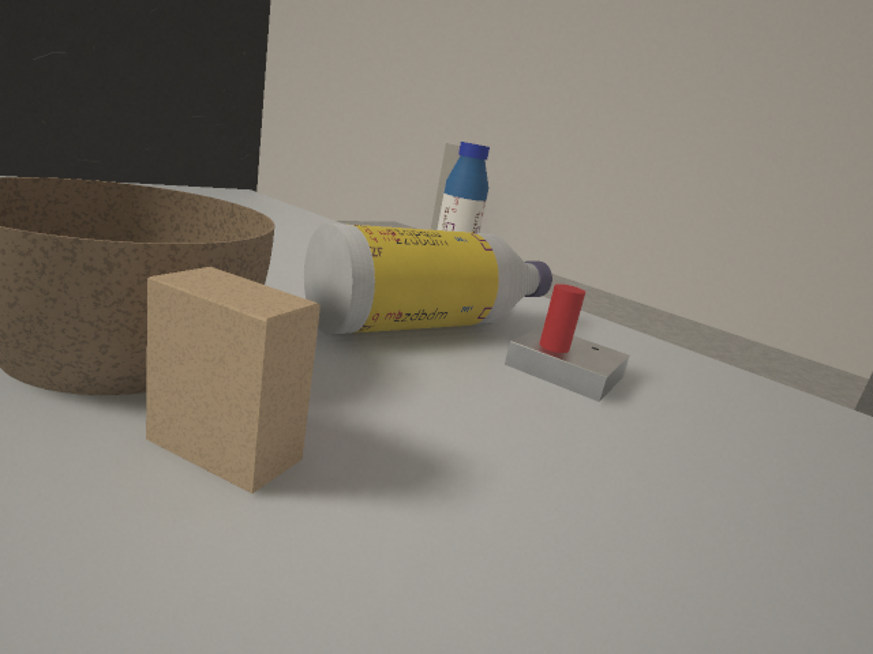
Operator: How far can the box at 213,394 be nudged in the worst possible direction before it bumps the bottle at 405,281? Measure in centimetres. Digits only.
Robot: 11
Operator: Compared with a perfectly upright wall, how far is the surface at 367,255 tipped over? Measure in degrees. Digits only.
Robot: 42
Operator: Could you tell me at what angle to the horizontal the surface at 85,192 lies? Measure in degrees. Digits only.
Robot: 89
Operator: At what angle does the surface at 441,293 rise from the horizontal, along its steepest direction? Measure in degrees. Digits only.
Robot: 88
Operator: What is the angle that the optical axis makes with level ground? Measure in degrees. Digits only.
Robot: 19
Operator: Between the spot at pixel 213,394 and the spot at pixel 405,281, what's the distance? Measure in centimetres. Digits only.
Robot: 17
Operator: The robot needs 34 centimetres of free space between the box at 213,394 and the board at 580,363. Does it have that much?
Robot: nope
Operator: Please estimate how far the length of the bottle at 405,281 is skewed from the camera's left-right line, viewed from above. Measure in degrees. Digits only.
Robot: 35
